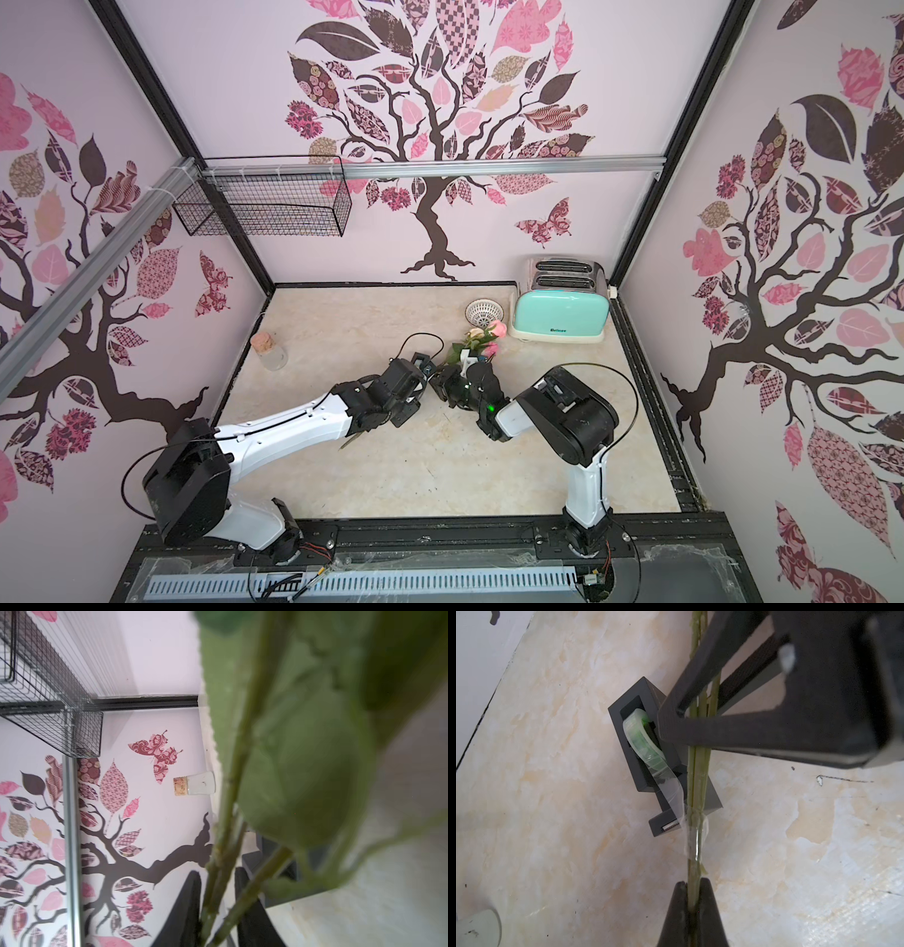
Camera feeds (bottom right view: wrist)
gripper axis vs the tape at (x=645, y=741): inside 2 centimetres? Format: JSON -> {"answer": false}
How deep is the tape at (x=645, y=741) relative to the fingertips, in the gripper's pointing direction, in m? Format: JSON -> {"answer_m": 0.075}
